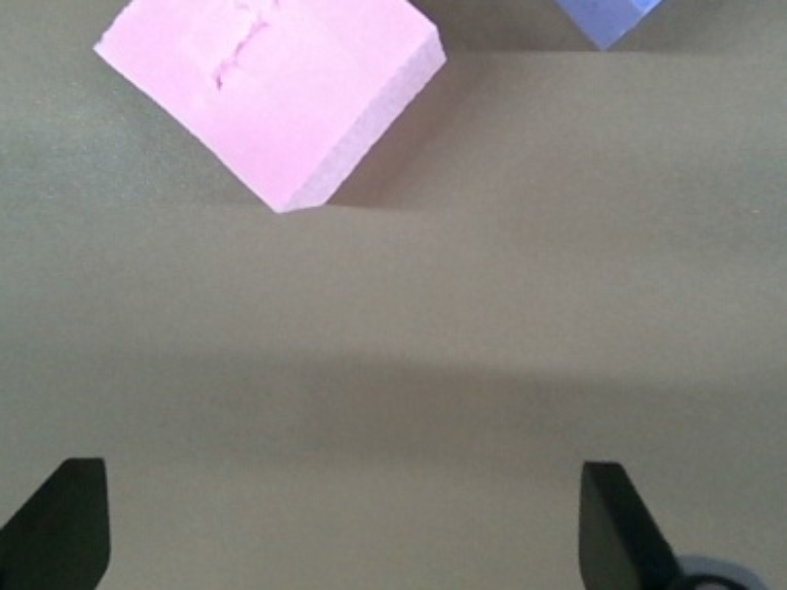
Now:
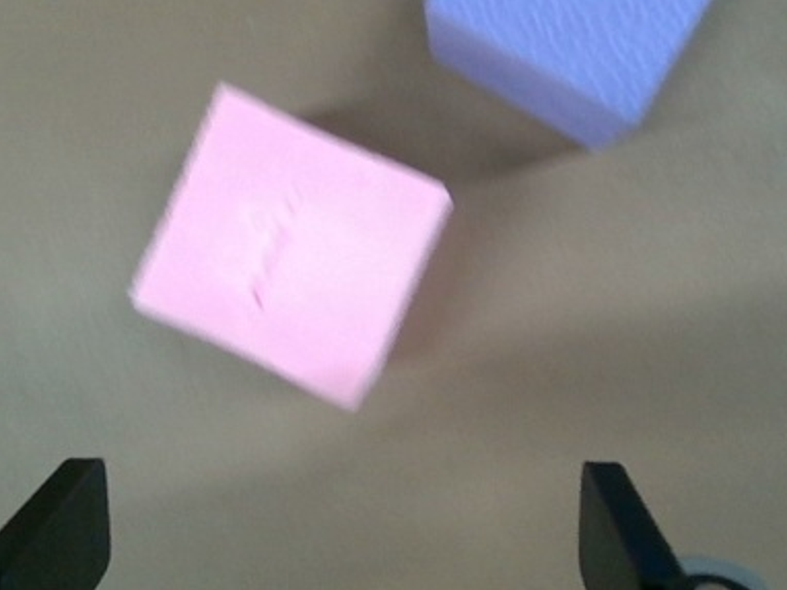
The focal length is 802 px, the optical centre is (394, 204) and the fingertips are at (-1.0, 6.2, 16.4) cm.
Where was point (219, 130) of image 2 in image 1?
out of view
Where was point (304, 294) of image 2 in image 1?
[266, 90]
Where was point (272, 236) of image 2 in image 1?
[250, 23]
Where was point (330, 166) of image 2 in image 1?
out of view
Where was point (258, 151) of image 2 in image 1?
out of view
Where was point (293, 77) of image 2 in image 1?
out of view
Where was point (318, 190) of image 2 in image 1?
out of view
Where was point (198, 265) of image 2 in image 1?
[171, 34]
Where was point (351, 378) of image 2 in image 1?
[288, 184]
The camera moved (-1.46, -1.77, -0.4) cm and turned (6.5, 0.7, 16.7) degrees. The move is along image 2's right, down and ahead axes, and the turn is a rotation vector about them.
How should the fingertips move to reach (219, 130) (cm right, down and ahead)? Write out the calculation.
Match in image 1: out of view, so can't triangulate
Depth by eye ≈ 20.2 cm
Right of the camera = (x − centre x) × depth / focal length = (219 − 394) × 20.2 / 802 = -4.4 cm
Down from the camera = (y − centre y) × depth / focal length = (130 − 204) × 20.2 / 802 = -1.9 cm
From the fingertips = (right, down, depth) − fingertips = (-4.4, -1.9, 20.2) − (-1.0, 6.2, 16.4) = (-3.4, -8.1, 3.8) cm
Between the fingers? no
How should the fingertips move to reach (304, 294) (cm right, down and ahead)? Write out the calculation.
Match in image 1: (266, 90)
Lens distortion: small
Without the rotation = (266, 90) rotated by (-6.5, -0.7, -16.7) degrees = (243, 223)
Shift in y = 223 − 294 = -71 px
Pixels from centre = 223 − 204 = 19 px
Depth = (focal length × move down − pixels from centre × move ahead) / shift = (802 × (-1.77) − 19 × (-0.4)) / (-71) = (-1419.54 − (-7.6)) / (-71) = -1411.94 / (-71) = 19.9 cm
Right of the camera = (x − centre x) × depth / focal length = (304 − 394) × 19.9 / 802 = -2.2 cm
Down from the camera = (y − centre y) × depth / focal length = (294 − 204) × 19.9 / 802 = 2.2 cm
From the fingertips = (right, down, depth) − fingertips = (-2.2, 2.2, 19.9) − (-1.0, 6.2, 16.4) = (-1.2, -4.0, 3.5) cm
Between the fingers? no
